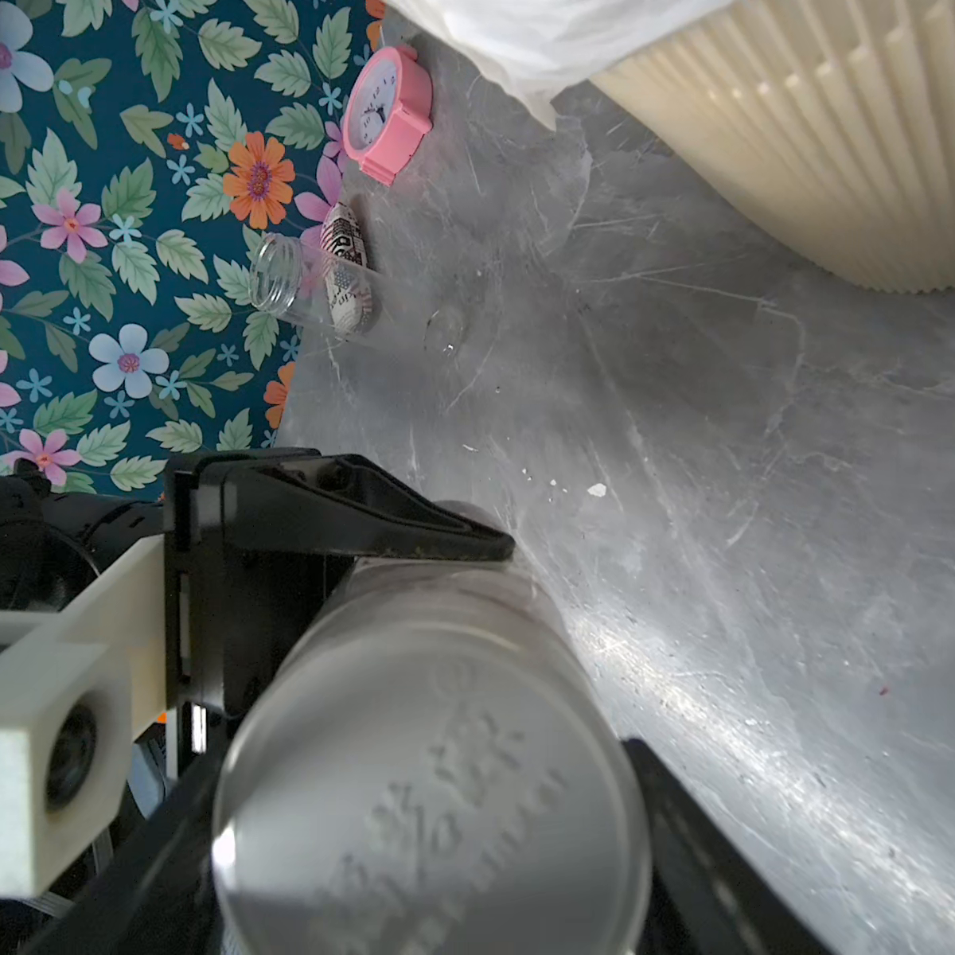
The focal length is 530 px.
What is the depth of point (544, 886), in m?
0.071
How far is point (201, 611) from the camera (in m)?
0.162
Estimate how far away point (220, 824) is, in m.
0.075
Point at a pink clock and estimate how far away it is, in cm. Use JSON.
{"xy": [395, 94], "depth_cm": 54.8}
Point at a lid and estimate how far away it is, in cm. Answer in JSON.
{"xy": [431, 817], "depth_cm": 7.3}
